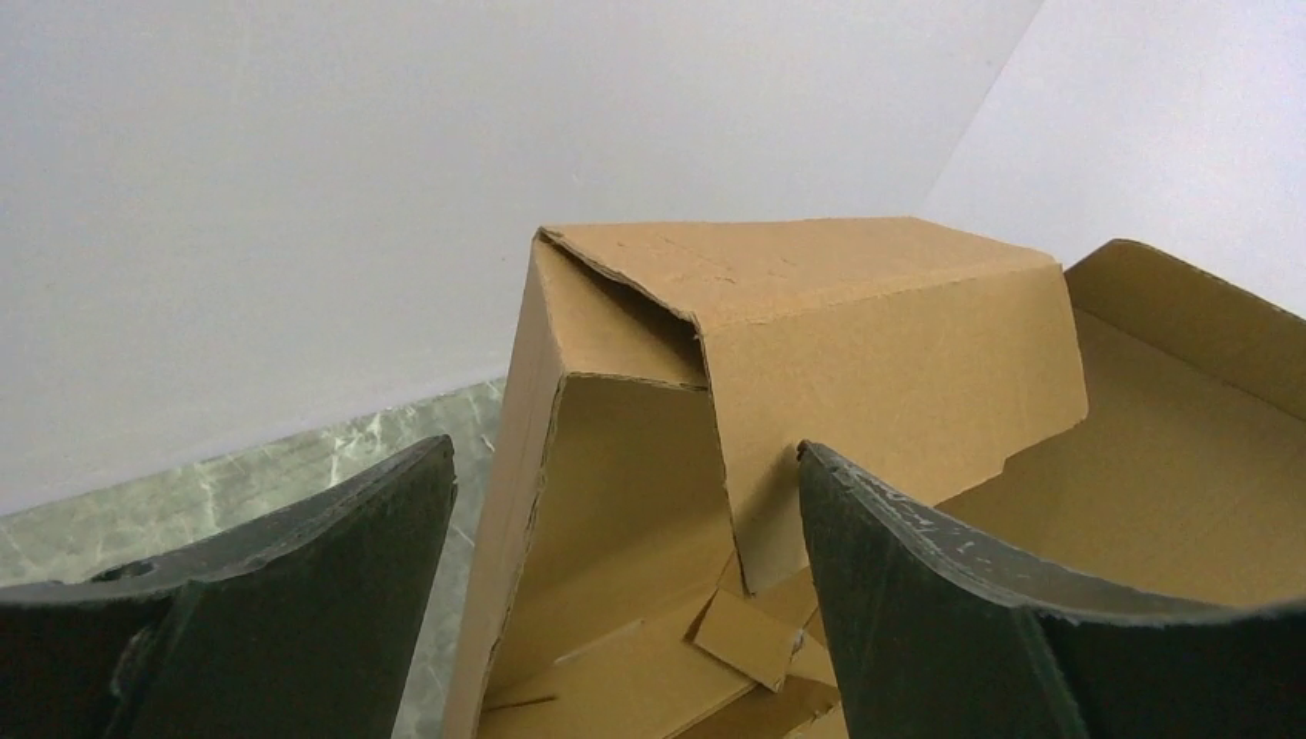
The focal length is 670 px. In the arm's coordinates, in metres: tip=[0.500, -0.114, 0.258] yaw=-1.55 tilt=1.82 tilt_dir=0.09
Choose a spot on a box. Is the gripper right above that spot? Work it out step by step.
Box: at (723, 339)
Where the gripper would land: (624, 451)
Gap right in the image ≈ 0.014 m
Gap up in the image ≈ 0.008 m
Image right, in the arm's axes = (cos(yaw), sin(yaw)) = (cos(-1.55), sin(-1.55)) = (0.021, -1.000)
Image up, in the arm's axes = (-sin(yaw), cos(yaw)) = (1.000, 0.021)
Move = gap right · image right + gap up · image up = 0.014 · (0.021, -1.000) + 0.008 · (1.000, 0.021) = (0.008, -0.014) m
Target = tip + move = (0.500, -0.114) + (0.008, -0.014) = (0.508, -0.128) m
Distance to move = √(0.008² + (-0.014)²) = 0.016 m
Lined up (within 0.02 m)? 0.016 < 0.02, so yes
